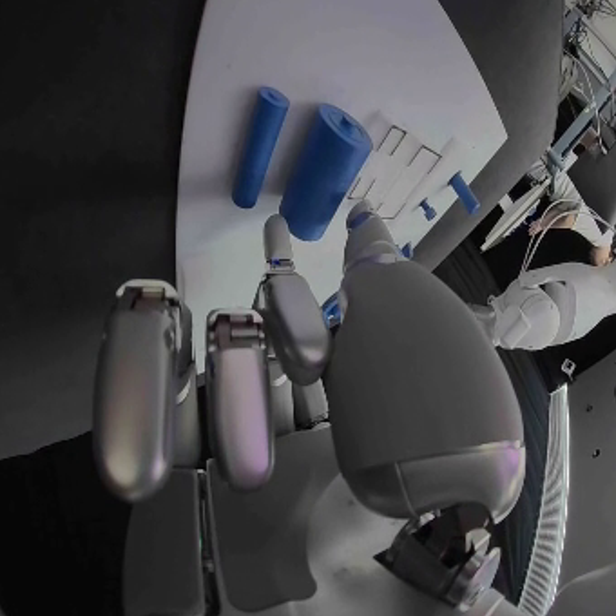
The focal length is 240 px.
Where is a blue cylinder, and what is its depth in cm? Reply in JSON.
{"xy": [337, 145], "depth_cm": 10.6}
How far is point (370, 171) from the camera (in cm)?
16.4
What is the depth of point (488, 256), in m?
2.036
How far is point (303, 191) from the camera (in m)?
0.124
